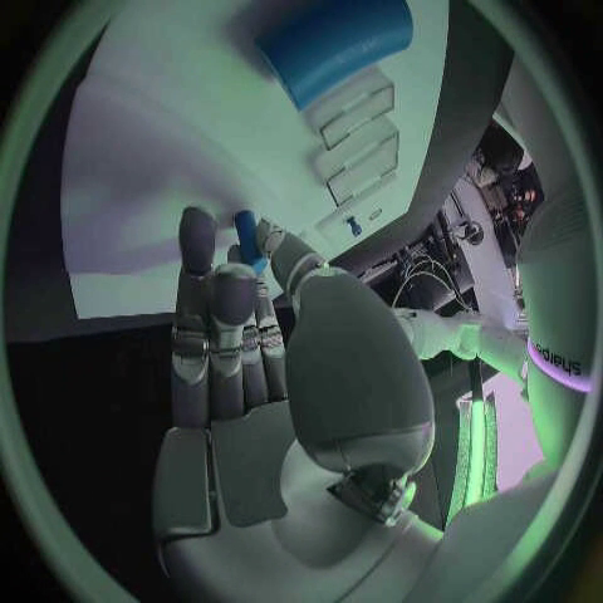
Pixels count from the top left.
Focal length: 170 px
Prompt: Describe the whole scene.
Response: A grey robotic hand reaches over a white tabletop, with a small blue cylindrical piece at its fingertips. A larger curved blue object, some clear rectangular pieces and a small blue part also lie on the table. Robot parts with a glowing light and some cables are visible to the right.

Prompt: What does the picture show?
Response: A robotic hand works with a small blue piece at a white table, seen through a round, wide-angle view.

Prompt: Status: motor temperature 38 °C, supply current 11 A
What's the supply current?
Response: The supply current is 11 A.

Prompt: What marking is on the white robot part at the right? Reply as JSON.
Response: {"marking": "dark lettering that appears to read 'sharpa'"}

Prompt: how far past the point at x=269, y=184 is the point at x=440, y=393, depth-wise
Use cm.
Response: 158

